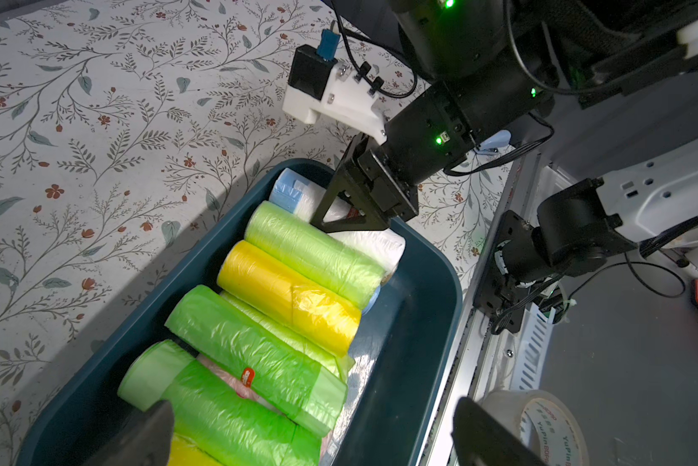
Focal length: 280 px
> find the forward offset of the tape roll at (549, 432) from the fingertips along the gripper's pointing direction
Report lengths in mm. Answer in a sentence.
The fingertips would draw even with the tape roll at (549, 432) after a forward move of 142 millimetres.
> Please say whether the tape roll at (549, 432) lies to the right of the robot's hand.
yes
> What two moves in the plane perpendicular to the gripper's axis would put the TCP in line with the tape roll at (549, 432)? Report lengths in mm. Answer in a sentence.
To center the tape roll at (549, 432) on the tool axis, the gripper moves 279 millimetres right and 237 millimetres down.
